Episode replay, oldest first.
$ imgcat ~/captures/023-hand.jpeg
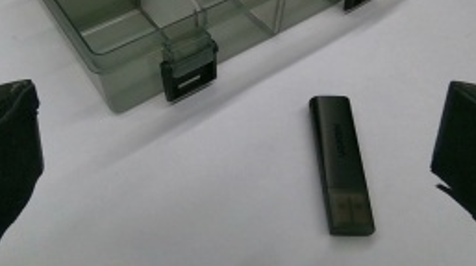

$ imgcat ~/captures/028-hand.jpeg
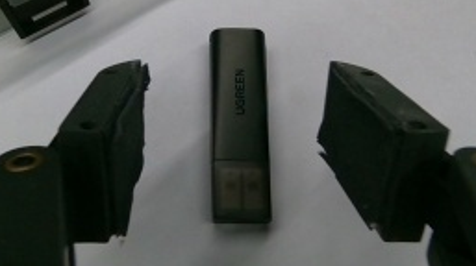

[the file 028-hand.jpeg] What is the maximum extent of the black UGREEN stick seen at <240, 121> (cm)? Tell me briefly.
Best guess, 6.1 centimetres.

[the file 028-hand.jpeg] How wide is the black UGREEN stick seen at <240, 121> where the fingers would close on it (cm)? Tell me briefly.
roughly 1.6 centimetres

